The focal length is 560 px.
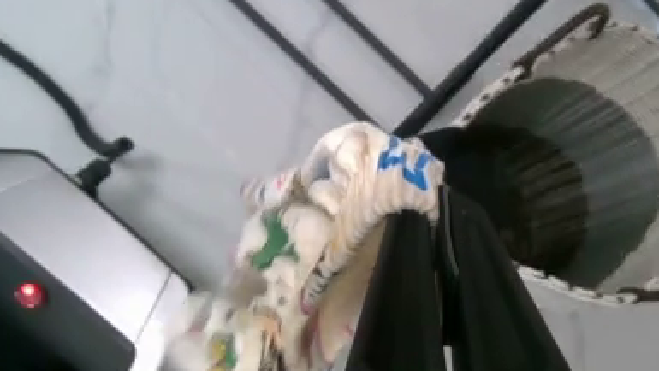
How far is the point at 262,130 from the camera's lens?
3.373ft

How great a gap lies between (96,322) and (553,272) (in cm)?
72.4

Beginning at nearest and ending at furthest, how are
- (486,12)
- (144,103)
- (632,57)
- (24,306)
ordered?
(24,306)
(632,57)
(144,103)
(486,12)

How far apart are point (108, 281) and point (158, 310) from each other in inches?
2.51

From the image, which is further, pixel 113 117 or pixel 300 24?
pixel 300 24

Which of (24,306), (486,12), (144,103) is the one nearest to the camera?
(24,306)

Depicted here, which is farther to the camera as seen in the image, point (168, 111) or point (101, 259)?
point (168, 111)

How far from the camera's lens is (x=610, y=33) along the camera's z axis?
695 mm

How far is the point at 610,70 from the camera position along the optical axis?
2.576ft

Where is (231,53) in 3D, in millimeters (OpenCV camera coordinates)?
(-174, -238, 1055)

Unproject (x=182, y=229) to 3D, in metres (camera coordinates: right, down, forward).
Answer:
(-0.239, 0.075, 0.941)

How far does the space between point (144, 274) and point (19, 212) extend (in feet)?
0.49

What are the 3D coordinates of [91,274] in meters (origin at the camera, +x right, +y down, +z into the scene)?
(-0.267, 0.102, 0.651)

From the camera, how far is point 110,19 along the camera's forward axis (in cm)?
101.4

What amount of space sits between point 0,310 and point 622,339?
1.10m

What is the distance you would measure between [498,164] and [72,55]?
773 mm

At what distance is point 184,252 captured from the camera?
0.93 metres

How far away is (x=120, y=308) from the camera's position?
649 millimetres

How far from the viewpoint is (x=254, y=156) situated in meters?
1.01

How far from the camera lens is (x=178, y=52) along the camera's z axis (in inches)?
40.51

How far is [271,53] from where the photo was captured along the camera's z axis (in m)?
1.07

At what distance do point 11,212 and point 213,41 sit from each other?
51.4 cm

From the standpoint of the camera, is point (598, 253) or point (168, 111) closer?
point (598, 253)
